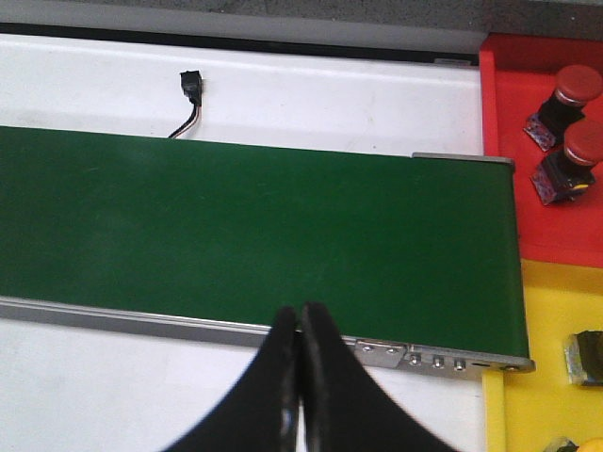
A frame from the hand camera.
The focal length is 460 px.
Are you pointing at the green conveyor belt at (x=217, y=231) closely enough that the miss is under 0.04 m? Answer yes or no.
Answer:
No
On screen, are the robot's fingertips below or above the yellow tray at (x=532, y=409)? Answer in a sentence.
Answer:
The robot's fingertips appear above the yellow tray at (x=532, y=409) in the shot.
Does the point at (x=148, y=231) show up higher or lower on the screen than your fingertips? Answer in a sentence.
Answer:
The point at (x=148, y=231) is higher in the camera image.
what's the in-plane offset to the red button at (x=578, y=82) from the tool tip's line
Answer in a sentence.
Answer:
In the wrist camera view, aligning the jaws with the red button at (x=578, y=82) takes a move of 0.226 m to the right and 0.038 m up.
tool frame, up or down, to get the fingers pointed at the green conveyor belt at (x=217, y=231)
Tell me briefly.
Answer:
The gripper should go down.
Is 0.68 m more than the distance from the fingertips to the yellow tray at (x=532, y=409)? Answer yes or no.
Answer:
Yes
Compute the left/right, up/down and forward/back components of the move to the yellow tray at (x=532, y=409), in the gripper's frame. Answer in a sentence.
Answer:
Move 0.166 m to the right, 0.180 m down and 0.172 m forward.
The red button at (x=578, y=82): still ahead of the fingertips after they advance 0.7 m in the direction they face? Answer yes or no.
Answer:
No
